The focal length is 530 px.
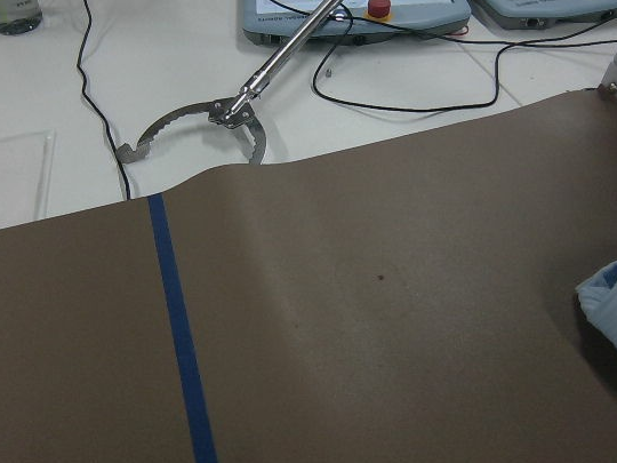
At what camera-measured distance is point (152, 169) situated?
538mm

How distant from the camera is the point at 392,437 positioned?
10.16 inches

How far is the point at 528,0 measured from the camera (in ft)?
2.302

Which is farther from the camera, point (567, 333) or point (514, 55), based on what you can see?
point (514, 55)

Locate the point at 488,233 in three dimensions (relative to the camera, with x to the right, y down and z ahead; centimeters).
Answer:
(11.5, 0.1, 34.1)

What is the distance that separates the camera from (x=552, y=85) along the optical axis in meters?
0.626

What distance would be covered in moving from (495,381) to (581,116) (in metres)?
0.247

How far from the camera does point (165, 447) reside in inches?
10.06

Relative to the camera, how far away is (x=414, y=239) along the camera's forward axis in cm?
33.9

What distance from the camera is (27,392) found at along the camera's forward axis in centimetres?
27.4

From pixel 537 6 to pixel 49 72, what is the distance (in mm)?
630

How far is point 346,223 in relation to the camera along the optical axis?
34.8 cm

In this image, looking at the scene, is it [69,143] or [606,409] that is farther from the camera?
[69,143]

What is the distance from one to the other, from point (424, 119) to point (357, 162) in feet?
0.779

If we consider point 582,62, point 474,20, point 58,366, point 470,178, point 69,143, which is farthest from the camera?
point 474,20

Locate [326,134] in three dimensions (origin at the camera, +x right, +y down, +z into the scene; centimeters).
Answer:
(1.9, -10.6, 57.5)

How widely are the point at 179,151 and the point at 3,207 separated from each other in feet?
0.577

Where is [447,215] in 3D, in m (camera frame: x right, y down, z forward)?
(0.091, -0.011, 0.352)

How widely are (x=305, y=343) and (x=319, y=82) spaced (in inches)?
16.60

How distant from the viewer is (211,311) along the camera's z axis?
305 millimetres

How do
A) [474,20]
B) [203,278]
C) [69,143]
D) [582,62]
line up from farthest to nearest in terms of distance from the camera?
[474,20], [582,62], [69,143], [203,278]

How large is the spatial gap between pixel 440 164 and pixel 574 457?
0.675ft
